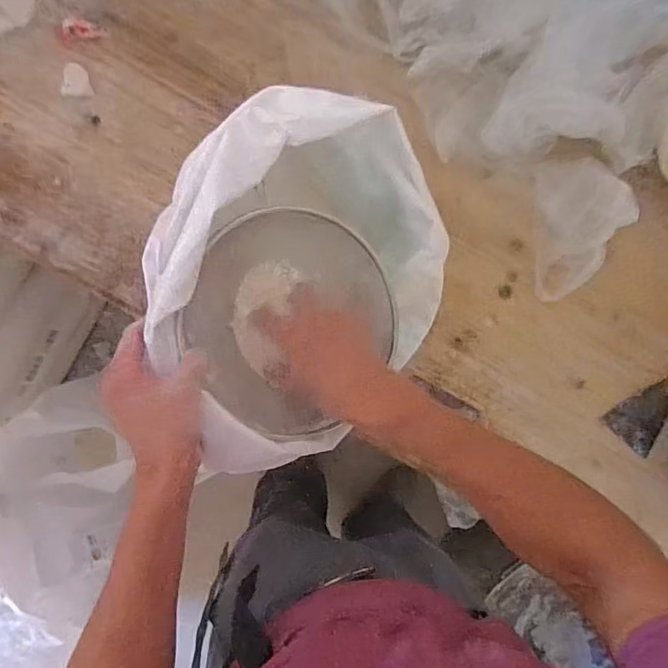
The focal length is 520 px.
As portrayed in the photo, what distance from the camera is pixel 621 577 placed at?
37.8 centimetres

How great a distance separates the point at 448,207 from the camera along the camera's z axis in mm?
777

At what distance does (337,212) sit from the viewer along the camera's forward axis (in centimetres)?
61.1

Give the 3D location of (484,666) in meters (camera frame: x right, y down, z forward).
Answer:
(0.095, 0.210, 0.301)

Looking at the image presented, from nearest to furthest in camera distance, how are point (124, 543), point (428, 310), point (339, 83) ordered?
point (124, 543) → point (428, 310) → point (339, 83)

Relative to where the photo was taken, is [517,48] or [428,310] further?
[517,48]

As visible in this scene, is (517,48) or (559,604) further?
(517,48)

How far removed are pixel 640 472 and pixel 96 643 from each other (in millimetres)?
747

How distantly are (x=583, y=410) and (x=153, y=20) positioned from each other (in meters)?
0.804

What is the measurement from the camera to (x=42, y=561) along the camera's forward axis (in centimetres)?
73.6

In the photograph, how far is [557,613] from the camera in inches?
15.78

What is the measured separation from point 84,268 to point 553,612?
27.92 inches

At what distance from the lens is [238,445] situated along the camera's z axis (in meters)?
0.474

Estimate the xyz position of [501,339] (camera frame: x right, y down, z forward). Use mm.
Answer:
(246, 15, 771)

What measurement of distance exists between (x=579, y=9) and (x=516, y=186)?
0.201 metres

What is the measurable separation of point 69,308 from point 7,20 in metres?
0.596

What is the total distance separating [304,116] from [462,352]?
414 mm

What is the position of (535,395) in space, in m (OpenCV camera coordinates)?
(0.303, 0.098, 0.776)

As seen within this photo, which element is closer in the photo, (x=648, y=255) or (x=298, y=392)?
(x=298, y=392)

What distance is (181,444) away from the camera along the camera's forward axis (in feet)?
1.359

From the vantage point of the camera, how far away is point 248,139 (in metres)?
0.467

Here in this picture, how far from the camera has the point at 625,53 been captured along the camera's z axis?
68.2cm

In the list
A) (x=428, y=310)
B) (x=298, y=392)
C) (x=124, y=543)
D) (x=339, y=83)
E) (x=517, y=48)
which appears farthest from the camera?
(x=339, y=83)
